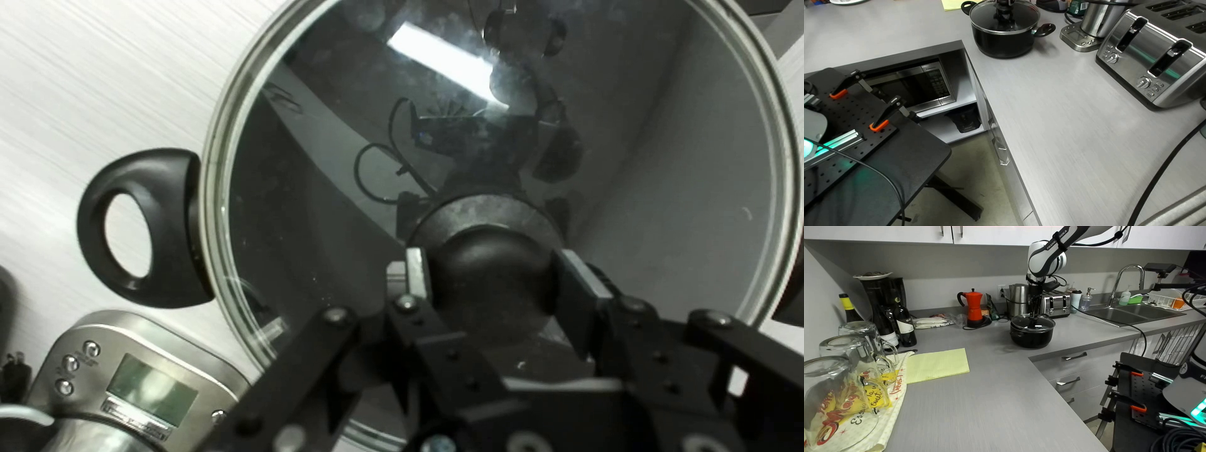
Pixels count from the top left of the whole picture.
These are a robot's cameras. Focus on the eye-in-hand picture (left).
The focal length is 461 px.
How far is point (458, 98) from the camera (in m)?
0.186
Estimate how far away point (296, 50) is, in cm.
18.2
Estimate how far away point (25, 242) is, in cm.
34.7
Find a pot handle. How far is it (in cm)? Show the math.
Position in the image: (173, 239)
Opposite edges: (133, 153), (150, 306)
Size in the image = sqrt((150 - 133)^2 + (306 - 153)^2) = 154 px
Actual size: about 7.5 cm
Distance from the camera = focal length * actual size / size in the image = 461 * 7.5 / 154 = 22.5 cm
